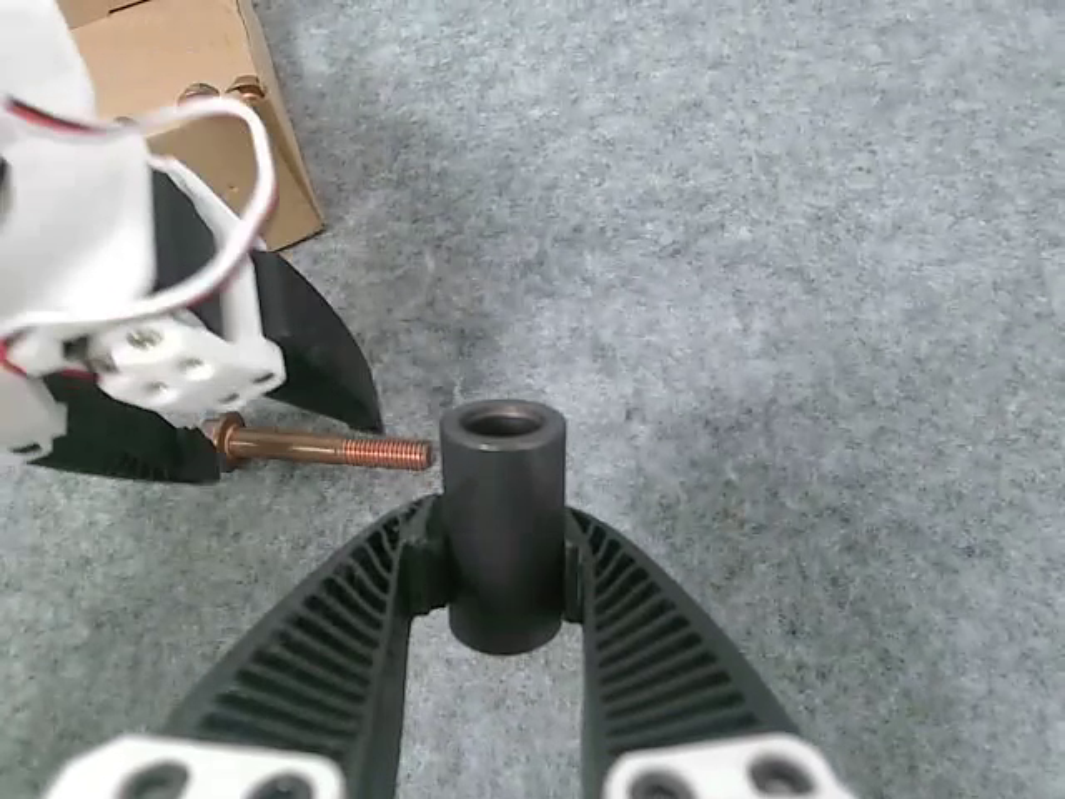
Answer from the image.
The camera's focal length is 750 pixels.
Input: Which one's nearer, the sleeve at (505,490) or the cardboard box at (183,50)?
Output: The sleeve
